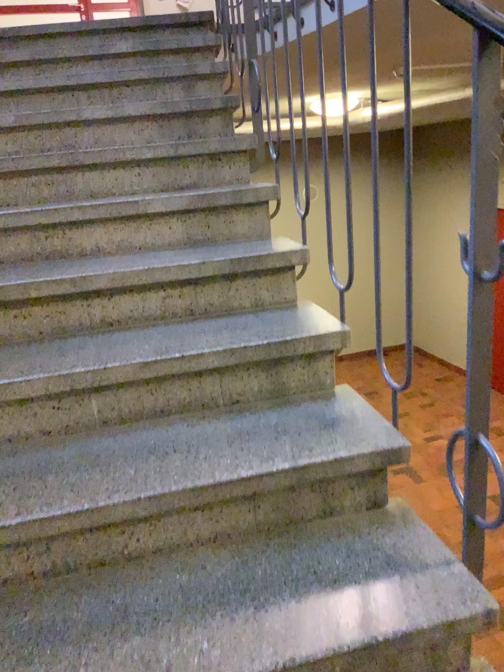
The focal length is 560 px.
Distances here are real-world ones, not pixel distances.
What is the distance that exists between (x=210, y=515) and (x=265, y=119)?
137 centimetres

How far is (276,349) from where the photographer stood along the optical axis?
4.48 feet

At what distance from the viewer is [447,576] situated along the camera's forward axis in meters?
1.04

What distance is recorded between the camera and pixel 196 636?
3.13 ft

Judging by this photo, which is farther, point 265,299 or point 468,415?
point 265,299

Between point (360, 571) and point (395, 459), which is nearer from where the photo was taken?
point (360, 571)

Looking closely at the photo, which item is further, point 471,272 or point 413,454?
point 413,454

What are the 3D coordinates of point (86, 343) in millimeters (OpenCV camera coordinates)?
(-438, 21, 1490)

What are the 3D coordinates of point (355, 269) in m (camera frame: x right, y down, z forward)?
(0.26, -0.16, 1.39)

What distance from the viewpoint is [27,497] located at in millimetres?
1104

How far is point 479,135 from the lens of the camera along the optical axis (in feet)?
2.75

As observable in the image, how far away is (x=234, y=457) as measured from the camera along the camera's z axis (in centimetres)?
117

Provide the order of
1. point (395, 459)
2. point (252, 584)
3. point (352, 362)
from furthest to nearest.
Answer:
point (352, 362) → point (395, 459) → point (252, 584)

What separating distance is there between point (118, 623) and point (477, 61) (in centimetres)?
108

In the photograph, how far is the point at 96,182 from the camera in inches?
81.7

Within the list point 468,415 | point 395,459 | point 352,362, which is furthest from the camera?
point 352,362

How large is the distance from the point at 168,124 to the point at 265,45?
1.91ft

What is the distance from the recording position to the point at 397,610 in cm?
97

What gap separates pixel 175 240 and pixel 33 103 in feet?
3.51

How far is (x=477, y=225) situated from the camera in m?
0.89

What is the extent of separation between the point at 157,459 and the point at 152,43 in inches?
89.0

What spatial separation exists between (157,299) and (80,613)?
0.84 meters

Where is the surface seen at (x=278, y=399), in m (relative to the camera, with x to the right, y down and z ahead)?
(0.07, 0.16, 1.44)
